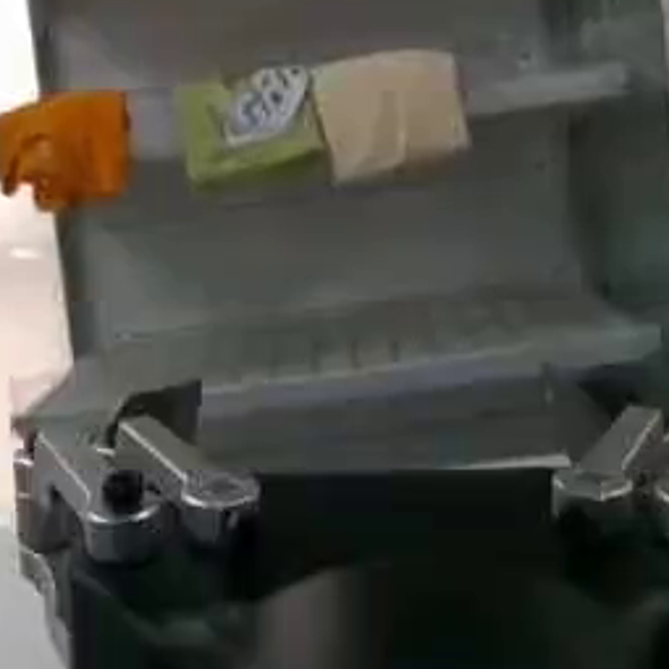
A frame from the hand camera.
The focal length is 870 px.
Operator: How wide is the cloth at pixel <386, 95> from the gripper's point of view?
Robot: 19.3 cm
